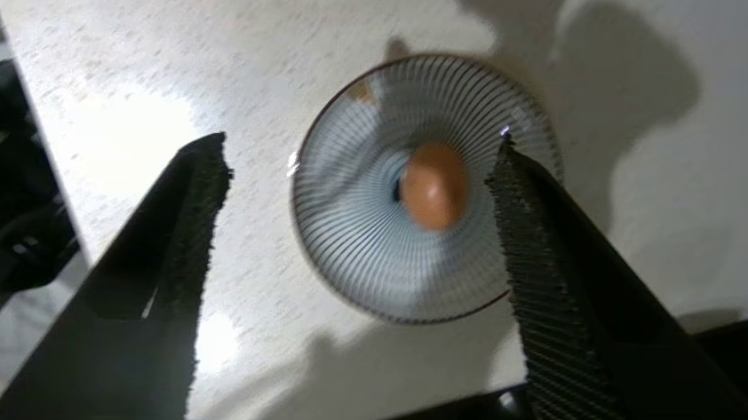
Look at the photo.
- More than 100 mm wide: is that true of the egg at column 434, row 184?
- no
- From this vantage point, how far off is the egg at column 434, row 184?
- about 0.355 m
